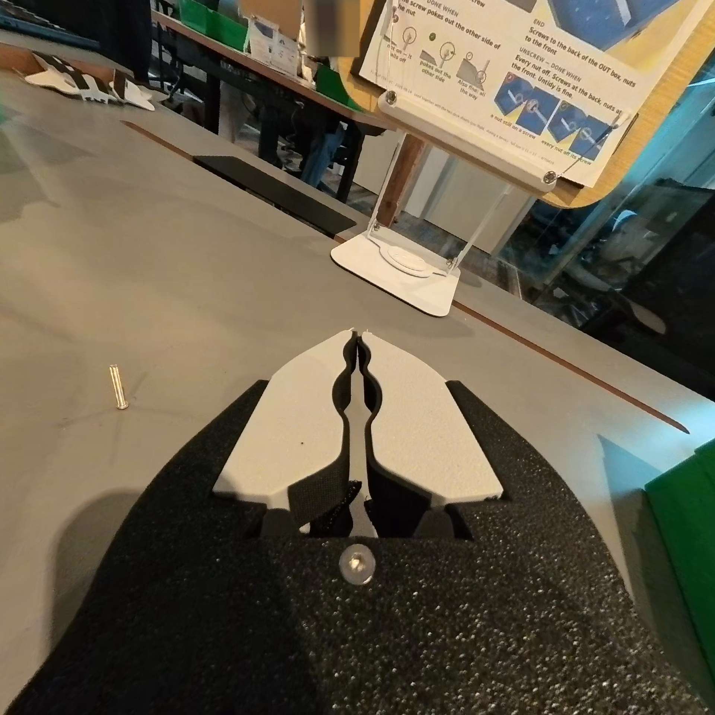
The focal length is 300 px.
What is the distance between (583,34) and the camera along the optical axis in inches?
11.60

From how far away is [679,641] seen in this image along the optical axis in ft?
0.58

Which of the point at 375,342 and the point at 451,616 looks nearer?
the point at 451,616

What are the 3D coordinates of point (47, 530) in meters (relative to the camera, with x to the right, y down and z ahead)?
(-0.121, 0.067, 0.116)

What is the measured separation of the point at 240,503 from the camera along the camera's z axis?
6.1cm

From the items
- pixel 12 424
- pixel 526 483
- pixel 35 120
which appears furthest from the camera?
pixel 35 120

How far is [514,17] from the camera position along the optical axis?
296 millimetres

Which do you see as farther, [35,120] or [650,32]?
[35,120]

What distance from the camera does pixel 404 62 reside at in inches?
12.51

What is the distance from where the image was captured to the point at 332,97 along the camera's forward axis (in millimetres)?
1536

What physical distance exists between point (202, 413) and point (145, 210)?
10.13 inches

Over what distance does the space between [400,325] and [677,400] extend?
1.549ft

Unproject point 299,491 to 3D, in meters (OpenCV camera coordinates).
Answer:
(-0.012, 0.029, 0.064)

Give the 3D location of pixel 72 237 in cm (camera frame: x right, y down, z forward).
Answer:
(-22.6, -9.6, 23.8)

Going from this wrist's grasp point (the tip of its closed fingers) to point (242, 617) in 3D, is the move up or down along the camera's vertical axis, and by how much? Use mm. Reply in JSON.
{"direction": "down", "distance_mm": 47}

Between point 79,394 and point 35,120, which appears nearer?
point 79,394

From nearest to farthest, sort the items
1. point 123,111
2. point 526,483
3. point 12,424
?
point 526,483 < point 12,424 < point 123,111

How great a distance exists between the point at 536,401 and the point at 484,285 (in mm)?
273

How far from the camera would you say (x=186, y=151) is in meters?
0.46

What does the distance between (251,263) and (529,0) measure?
372 millimetres

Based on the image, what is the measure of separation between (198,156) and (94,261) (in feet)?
1.12

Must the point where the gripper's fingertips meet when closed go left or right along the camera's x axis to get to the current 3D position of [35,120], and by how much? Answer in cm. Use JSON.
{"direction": "left", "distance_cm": 38.3}

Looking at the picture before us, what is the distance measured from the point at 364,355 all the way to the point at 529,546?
0.07 metres

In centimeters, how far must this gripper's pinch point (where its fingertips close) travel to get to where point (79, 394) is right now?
14.8

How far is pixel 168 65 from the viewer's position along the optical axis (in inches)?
133.24

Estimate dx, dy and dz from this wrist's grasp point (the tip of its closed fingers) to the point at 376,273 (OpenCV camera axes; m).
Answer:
(0.024, -0.097, 0.242)

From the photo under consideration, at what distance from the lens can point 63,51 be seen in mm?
504
